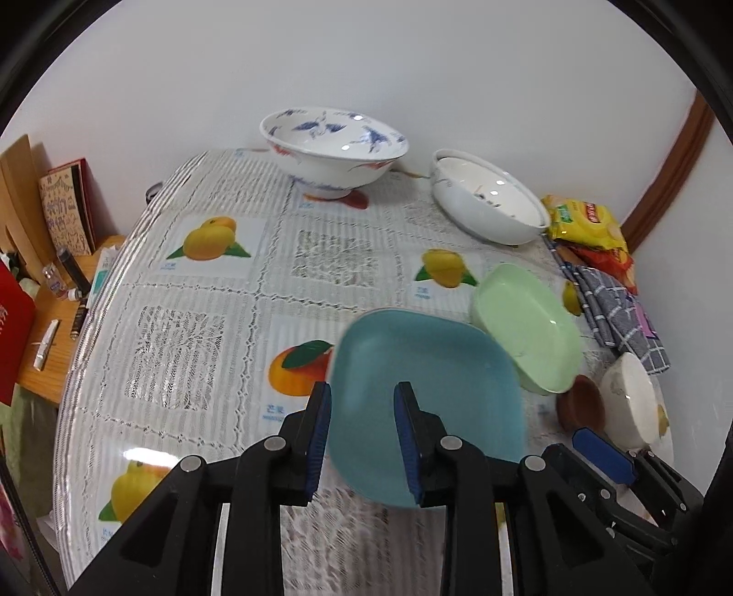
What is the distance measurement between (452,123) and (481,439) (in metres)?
0.44

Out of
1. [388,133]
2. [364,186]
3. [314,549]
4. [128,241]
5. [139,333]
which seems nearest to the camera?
[314,549]

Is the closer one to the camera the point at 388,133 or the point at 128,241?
the point at 128,241

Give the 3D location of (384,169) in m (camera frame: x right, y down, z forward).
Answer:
(0.026, -0.169, 0.287)

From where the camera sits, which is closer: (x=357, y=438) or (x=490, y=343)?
(x=357, y=438)

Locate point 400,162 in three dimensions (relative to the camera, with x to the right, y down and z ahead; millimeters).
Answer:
(64, -262, 419)

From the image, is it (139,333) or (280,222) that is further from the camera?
(280,222)

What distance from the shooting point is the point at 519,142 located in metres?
0.37

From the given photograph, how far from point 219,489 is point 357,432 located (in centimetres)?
12.4

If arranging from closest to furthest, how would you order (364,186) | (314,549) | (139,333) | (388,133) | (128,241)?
(314,549), (139,333), (128,241), (388,133), (364,186)

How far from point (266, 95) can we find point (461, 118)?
0.997 feet

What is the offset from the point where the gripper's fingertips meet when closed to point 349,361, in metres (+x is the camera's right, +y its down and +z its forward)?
(-0.009, -0.005, 0.070)

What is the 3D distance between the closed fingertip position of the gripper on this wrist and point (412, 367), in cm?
9.2

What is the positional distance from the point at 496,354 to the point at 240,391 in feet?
0.65

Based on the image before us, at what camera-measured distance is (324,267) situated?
26.0 centimetres

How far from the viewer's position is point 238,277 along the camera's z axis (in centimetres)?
23.3

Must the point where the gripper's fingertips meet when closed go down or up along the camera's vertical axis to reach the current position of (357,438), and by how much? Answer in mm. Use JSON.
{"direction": "down", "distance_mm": 44}

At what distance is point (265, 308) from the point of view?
0.730ft

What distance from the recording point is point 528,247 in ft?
1.31

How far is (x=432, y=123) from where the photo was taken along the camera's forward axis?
1.177 feet

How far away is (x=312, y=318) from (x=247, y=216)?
150 millimetres

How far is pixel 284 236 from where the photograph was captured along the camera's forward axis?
0.27m

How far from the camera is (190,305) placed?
0.676ft

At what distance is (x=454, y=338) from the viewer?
219 mm

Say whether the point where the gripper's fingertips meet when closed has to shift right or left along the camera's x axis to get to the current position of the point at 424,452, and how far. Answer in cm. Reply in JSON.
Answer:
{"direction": "right", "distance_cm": 1.8}

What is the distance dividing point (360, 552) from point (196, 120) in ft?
1.85

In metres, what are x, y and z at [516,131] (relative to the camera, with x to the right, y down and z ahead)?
(0.268, -0.326, 0.354)
